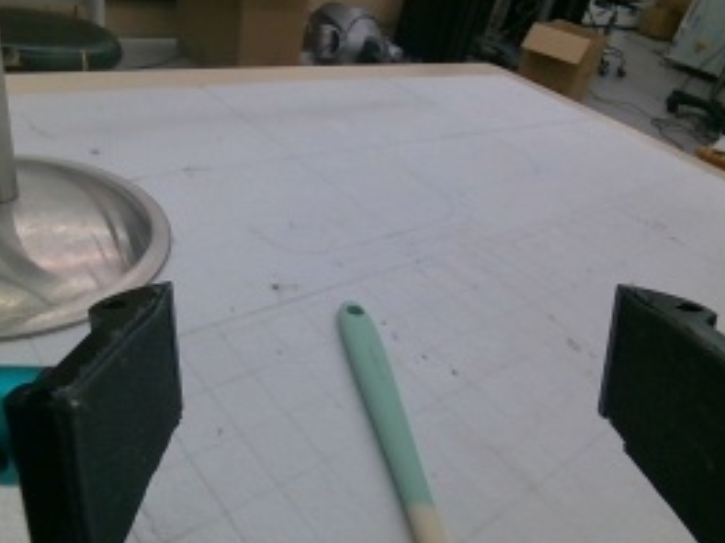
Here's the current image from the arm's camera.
Does the spot at 285,354 or the spot at 155,28 sit farther from the camera?
a) the spot at 285,354
b) the spot at 155,28
-> b) the spot at 155,28
What depth does the camera see the spot at 533,130 at?
a) 92 cm
b) 240 cm
c) 148 cm
d) 57 cm
-> d) 57 cm
What distance is the spot at 144,4 from the camera at?
a) 122 cm
b) 249 cm
c) 509 cm
-> b) 249 cm
Is it more than 400 cm from the camera to the spot at 130,67?
a) No
b) Yes
-> a) No
Is the spot at 563,412 farther from the camera than the spot at 442,20, or is it the other way around?
a) the spot at 563,412
b) the spot at 442,20
-> b) the spot at 442,20
how far the spot at 155,28 from the spot at 533,130
a) 107 cm
b) 369 cm
c) 244 cm
d) 162 cm
-> c) 244 cm
